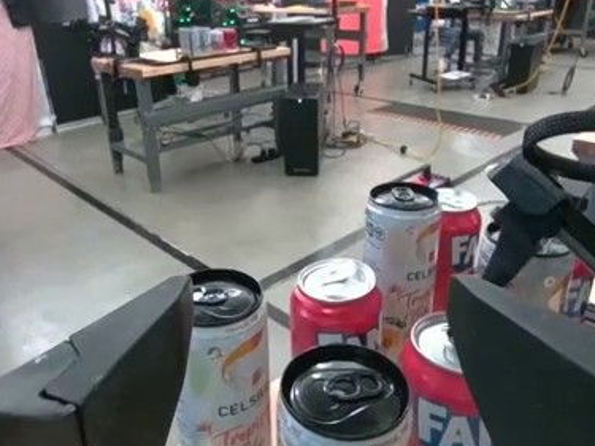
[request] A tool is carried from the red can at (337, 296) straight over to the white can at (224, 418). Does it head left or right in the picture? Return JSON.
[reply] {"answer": "left"}
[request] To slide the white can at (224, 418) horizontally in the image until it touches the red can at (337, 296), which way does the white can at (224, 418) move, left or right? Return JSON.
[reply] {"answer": "right"}
